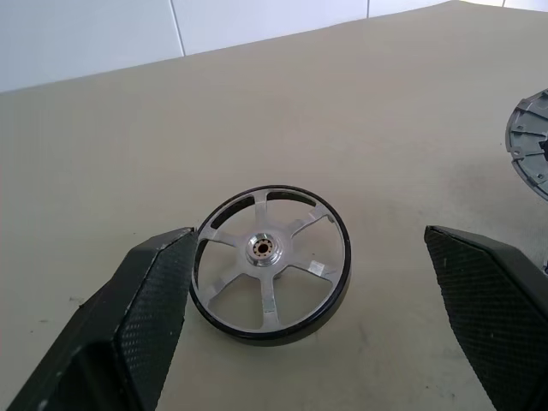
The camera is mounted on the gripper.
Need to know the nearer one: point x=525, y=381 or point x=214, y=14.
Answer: point x=525, y=381
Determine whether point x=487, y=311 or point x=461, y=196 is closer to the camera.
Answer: point x=487, y=311
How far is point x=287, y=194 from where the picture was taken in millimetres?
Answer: about 183 mm
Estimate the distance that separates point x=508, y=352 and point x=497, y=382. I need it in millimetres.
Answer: about 9 mm
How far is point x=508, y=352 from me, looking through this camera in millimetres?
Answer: about 66 mm
